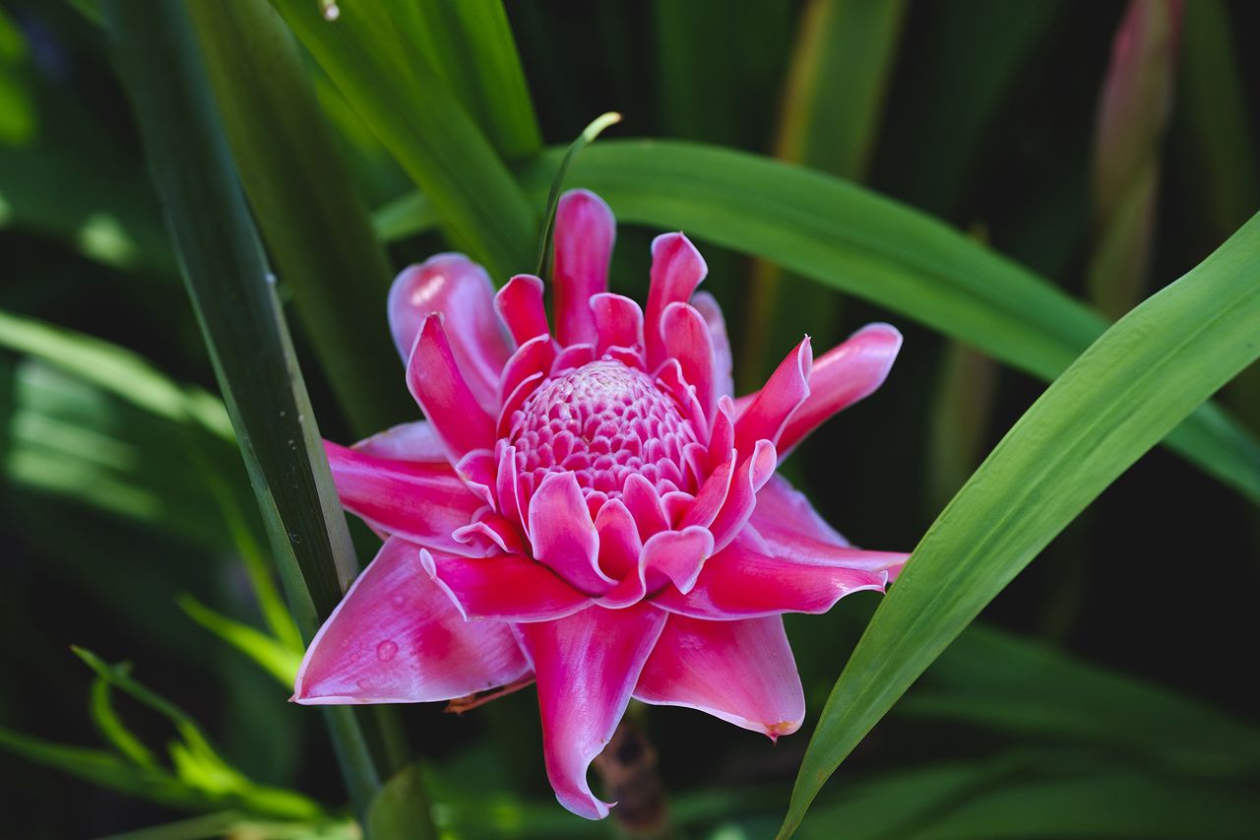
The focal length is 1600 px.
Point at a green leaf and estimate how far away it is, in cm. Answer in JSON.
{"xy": [247, 641], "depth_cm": 43.2}
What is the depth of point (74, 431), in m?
0.546
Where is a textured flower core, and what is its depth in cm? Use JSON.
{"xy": [602, 430], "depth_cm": 31.4}
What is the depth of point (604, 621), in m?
0.318
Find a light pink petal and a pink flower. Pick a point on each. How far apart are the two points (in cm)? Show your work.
Light pink petal: at (765, 587), depth ≈ 30.9 cm
Pink flower: at (591, 503), depth ≈ 31.3 cm
Offset in the image plane ≈ 3.7 cm
Depth offset = 31.3 - 30.9 = 0.4 cm
Distance = √(offset in the image plane² + depth offset²) = √(3.7² + 0.4²) = 3.7 cm
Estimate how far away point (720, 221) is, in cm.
41.5
